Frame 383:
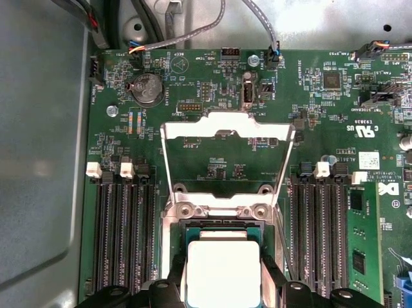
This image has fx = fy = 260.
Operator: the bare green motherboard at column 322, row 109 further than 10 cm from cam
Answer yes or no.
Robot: yes
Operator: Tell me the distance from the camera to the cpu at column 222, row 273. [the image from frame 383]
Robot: about 14.2 cm
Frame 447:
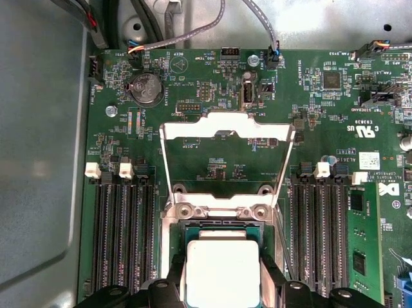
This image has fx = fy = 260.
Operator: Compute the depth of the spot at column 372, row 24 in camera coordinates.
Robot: about 18.6 cm
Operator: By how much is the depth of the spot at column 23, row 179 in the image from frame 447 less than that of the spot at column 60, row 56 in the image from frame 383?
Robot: 2.7 cm
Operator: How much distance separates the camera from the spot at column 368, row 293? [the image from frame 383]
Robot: about 13.3 cm
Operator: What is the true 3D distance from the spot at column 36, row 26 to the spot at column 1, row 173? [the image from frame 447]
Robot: about 7.5 cm
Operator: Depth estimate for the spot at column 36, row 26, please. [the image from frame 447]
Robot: about 12.5 cm
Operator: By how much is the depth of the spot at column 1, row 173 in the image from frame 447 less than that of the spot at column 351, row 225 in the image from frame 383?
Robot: 4.6 cm
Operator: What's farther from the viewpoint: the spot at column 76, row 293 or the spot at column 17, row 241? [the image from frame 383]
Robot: the spot at column 76, row 293
